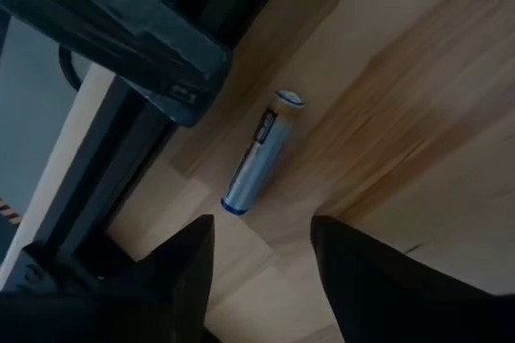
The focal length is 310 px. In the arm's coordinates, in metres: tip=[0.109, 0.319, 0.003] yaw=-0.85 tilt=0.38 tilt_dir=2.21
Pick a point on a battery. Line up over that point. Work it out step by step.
Battery: at (259, 151)
Going straight down, the gripper lands at: (264, 224)
Gap right in the image: about 0.000 m
Gap up in the image: about 0.029 m
Image right, in the arm's axes = (cos(yaw), sin(yaw)) = (cos(-0.85), sin(-0.85)) = (0.660, -0.751)
Image up, in the arm's axes = (-sin(yaw), cos(yaw)) = (0.751, 0.660)
Move = gap right * image right + gap up * image up = 0.000 * (0.660, -0.751) + 0.029 * (0.751, 0.660) = (0.022, 0.019) m
Target = tip + move = (0.109, 0.319) + (0.022, 0.019) = (0.131, 0.338) m
Length of the move = sqrt(0.022^2 + 0.019^2) = 0.029 m
Already lined up (within 0.02 m)? 0.029 >= 0.02, so no
